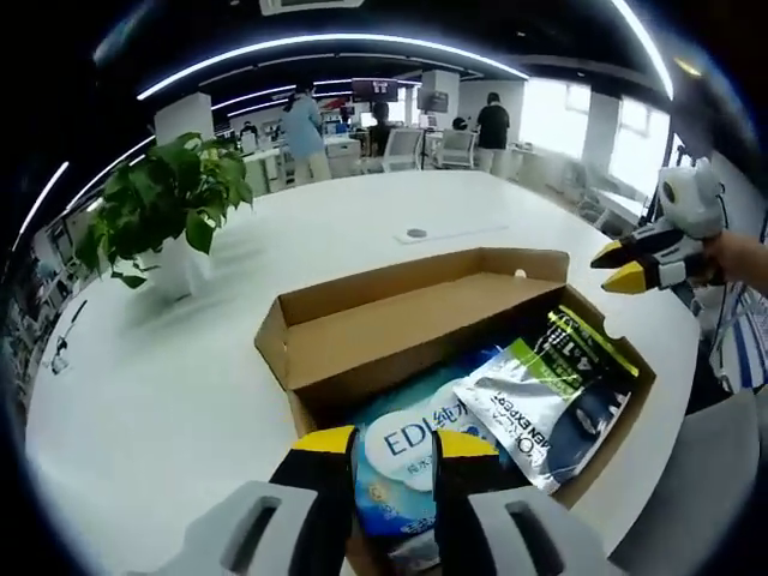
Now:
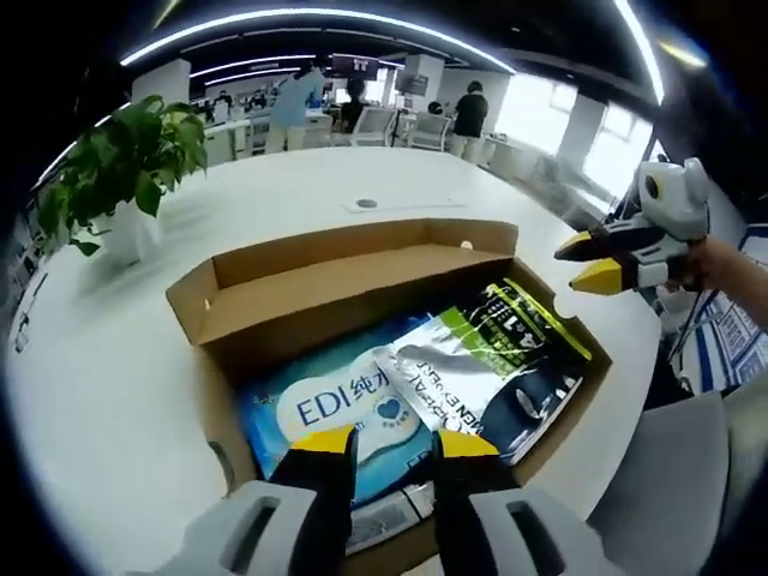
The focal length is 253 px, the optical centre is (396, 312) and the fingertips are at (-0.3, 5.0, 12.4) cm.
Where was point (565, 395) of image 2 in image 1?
[617, 410]
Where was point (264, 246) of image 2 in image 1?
[331, 285]
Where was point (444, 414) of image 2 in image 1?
[518, 436]
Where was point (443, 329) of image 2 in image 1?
[512, 360]
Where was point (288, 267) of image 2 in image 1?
[354, 304]
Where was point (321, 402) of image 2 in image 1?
[407, 433]
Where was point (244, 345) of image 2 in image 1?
[328, 385]
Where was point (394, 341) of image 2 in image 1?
[470, 374]
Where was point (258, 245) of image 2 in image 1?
[325, 284]
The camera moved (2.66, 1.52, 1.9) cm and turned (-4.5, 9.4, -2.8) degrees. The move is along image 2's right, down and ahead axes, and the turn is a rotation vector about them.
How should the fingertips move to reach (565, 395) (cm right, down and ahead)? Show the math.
In image 1: (617, 410)
Lens distortion: too large to triangulate
Estimated depth ≈ 15.8 cm
Right of the camera ≈ 13.2 cm
Down from the camera ≈ 6.4 cm
From the fingertips = (right, down, depth) − fingertips = (13.2, 6.4, 15.8) − (-0.3, 5.0, 12.4) = (13.5, 1.4, 3.4) cm
Would the fingertips close on that exact spot? no
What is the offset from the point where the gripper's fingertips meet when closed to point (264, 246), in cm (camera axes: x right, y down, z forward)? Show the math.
In image 1: (331, 285)
Lens distortion: too large to triangulate
Estimated depth ≈ 25.2 cm
Right of the camera ≈ -14.9 cm
Down from the camera ≈ -7.5 cm
From the fingertips = (right, down, depth) − fingertips = (-14.9, -7.5, 25.2) − (-0.3, 5.0, 12.4) = (-14.6, -12.5, 12.8) cm
Would the fingertips close on that exact spot? no
